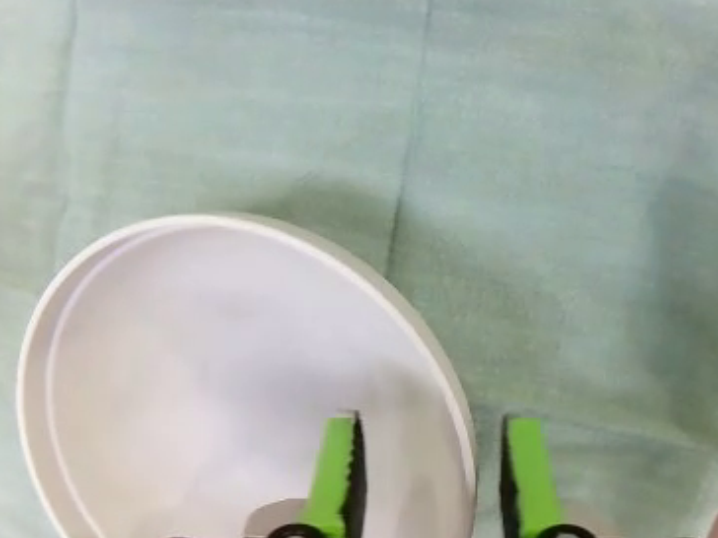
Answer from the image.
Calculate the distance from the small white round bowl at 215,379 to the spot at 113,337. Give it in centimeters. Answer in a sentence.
The distance separating the small white round bowl at 215,379 and the spot at 113,337 is roughly 2.7 centimeters.
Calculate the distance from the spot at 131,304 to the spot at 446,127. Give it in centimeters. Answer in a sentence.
The distance separating the spot at 131,304 and the spot at 446,127 is roughly 8.7 centimeters.
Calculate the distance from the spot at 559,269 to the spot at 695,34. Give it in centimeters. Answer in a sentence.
The distance separating the spot at 559,269 and the spot at 695,34 is roughly 6.6 centimeters.
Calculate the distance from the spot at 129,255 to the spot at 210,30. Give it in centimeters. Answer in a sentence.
The distance separating the spot at 129,255 and the spot at 210,30 is roughly 6.7 centimeters.
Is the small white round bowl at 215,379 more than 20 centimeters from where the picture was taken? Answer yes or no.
No.
